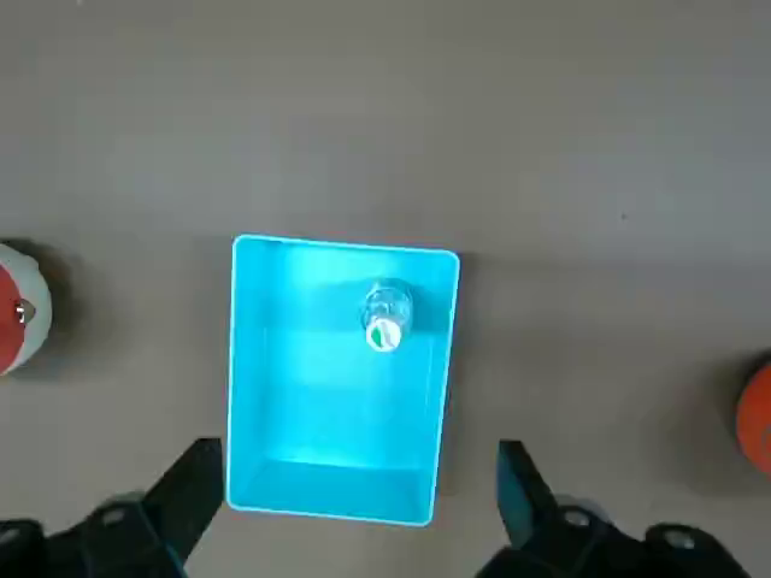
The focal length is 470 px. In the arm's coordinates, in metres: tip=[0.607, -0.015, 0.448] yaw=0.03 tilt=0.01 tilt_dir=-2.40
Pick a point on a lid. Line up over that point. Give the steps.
Lid: pixel (383, 331)
Where the gripper would land: (387, 299)
Gap right in the image ~ -0.002 m
Gap up in the image ~ -0.018 m
Image right, in the arm's axes = (cos(yaw), sin(yaw)) = (cos(0.03), sin(0.03)) = (1.000, 0.030)
Image up, in the arm's axes = (-sin(yaw), cos(yaw)) = (-0.030, 1.000)
Move = gap right * image right + gap up * image up = -0.002 * (1.000, 0.030) + (-0.018) * (-0.030, 1.000) = (-0.001, -0.018) m
Target = tip + move = (0.607, -0.015) + (-0.001, -0.018) = (0.606, -0.033) m
Length of the move = sqrt((-0.001)**2 + (-0.018)**2) = 0.018 m
Lined up before the move (within 0.02 m)? 0.018 < 0.02, so yes
